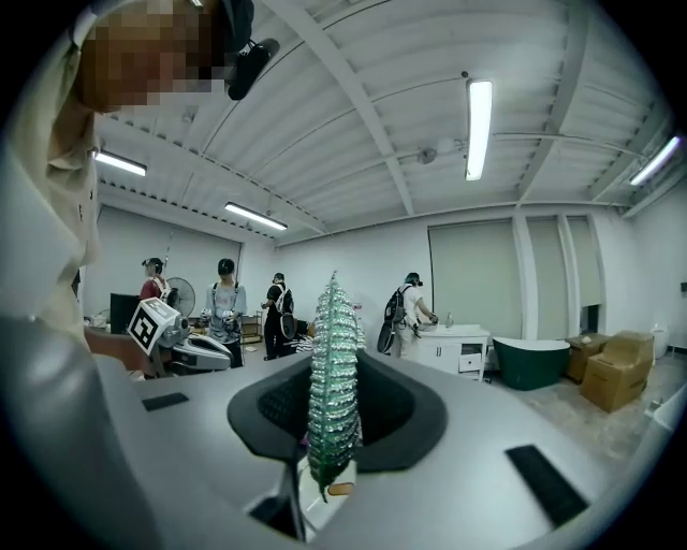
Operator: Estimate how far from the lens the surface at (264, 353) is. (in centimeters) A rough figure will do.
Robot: 294 cm
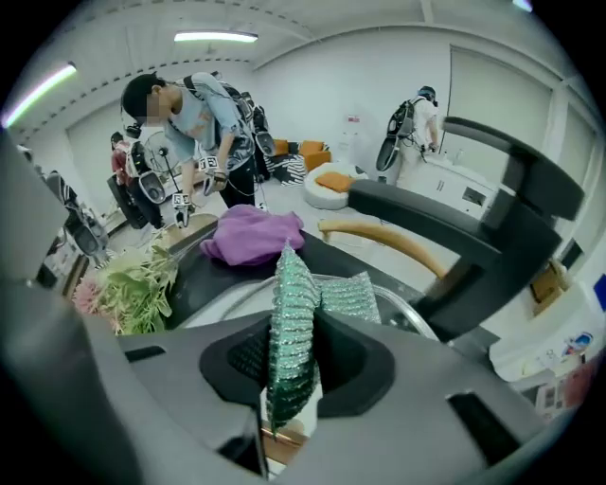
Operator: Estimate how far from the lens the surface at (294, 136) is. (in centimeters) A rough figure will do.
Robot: 282 cm
